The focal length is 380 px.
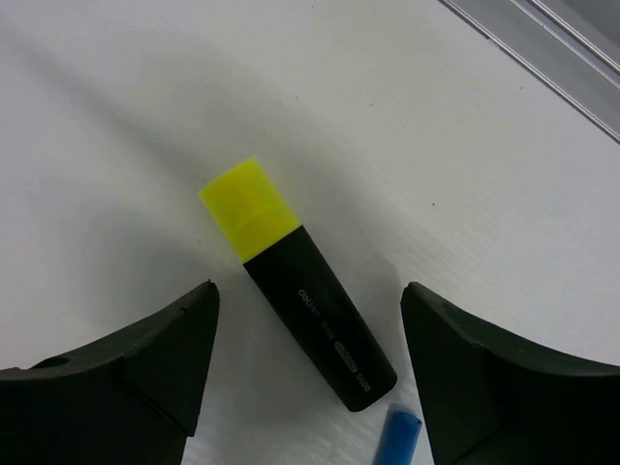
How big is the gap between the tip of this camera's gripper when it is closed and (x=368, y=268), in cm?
2.7

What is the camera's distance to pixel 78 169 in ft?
0.49

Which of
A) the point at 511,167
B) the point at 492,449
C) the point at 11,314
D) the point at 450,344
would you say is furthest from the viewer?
the point at 511,167

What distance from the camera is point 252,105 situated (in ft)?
0.51

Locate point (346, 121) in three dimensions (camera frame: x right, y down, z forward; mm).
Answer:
(12, -48, 159)

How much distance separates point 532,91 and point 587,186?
4.9 cm

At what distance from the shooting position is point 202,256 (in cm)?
15.2

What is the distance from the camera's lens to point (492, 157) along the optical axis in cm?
16.5

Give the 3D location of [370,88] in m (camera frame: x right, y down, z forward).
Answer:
(0.023, -0.063, 0.161)

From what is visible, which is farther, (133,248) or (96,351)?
(133,248)

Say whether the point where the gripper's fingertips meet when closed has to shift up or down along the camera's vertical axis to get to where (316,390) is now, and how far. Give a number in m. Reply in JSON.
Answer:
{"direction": "down", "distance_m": 0.041}

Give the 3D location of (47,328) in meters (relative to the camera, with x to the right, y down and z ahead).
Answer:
(-0.104, 0.035, 0.145)

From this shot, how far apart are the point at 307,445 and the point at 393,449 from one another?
3.5 cm

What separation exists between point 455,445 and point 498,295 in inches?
3.31

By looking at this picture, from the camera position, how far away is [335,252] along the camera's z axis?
6.18 inches

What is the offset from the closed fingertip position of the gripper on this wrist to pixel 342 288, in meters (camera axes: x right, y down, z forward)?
(0.013, -0.002, 0.001)

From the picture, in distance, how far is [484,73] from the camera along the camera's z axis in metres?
0.17

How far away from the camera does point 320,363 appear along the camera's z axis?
5.79 inches

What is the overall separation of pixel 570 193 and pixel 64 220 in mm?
213

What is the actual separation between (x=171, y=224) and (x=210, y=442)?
8.8cm

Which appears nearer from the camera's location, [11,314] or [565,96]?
[11,314]

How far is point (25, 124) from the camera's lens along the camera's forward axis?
147mm

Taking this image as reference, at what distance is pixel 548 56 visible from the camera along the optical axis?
6.79 inches

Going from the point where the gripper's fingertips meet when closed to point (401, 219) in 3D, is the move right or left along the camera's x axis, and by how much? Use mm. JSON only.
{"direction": "right", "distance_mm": 38}

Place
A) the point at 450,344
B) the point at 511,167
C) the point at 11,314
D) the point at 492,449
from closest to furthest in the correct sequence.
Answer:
the point at 492,449 → the point at 450,344 → the point at 11,314 → the point at 511,167

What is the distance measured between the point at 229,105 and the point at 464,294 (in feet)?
0.41
